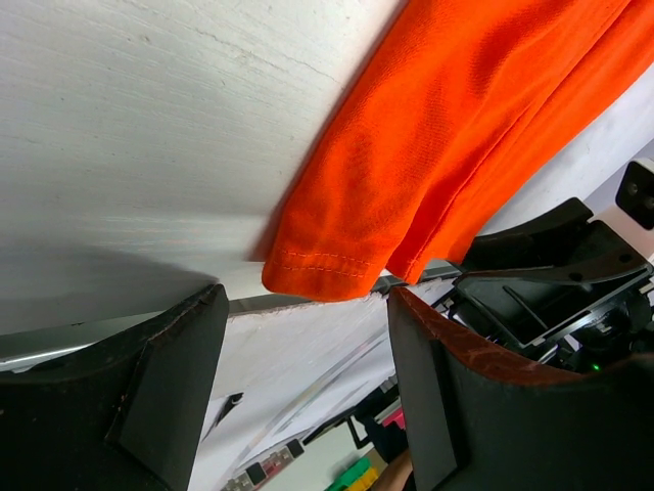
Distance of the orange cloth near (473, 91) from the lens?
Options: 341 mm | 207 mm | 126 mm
126 mm
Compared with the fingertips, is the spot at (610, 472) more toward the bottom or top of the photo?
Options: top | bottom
bottom
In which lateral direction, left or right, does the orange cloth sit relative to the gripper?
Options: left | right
right
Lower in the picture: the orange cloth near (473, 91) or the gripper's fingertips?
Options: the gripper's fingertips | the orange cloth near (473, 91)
the gripper's fingertips
